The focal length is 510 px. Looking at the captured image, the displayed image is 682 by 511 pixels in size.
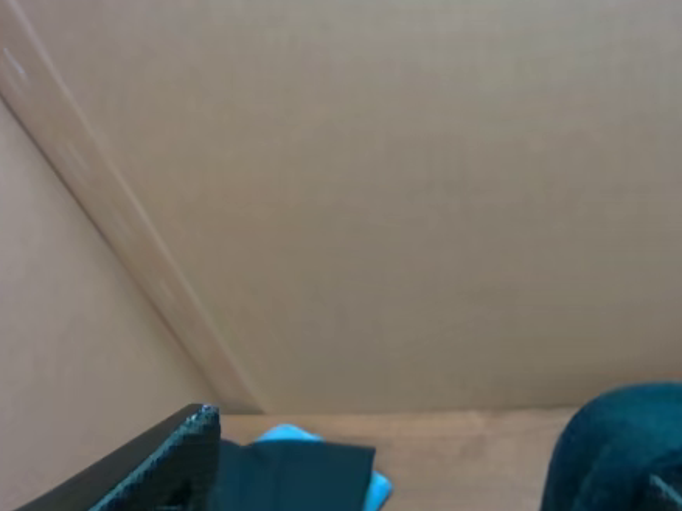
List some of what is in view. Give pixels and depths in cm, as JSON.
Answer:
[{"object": "cardboard wall", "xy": [448, 174], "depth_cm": 54.0}]

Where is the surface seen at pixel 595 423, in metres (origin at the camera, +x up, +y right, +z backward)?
(-0.030, 0.046, -0.086)

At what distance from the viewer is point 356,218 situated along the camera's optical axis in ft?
1.99

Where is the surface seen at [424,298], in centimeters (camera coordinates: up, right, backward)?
(-5.6, 10.9, -64.7)

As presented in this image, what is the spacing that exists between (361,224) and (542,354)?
299mm

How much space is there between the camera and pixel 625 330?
589 mm

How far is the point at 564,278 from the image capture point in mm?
573

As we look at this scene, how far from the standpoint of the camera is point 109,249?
2.523 feet

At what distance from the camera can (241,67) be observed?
1.765 ft

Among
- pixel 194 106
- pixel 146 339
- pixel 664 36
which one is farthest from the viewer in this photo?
pixel 146 339

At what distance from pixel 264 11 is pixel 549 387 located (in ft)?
1.91

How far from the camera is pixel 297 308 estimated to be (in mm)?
721

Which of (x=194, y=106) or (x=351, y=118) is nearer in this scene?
(x=351, y=118)

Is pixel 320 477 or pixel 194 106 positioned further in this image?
pixel 320 477

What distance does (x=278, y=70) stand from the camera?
52.9 cm

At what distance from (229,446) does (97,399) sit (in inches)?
7.69

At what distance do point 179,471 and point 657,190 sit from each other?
54.4cm

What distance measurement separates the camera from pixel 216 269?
72.2 cm
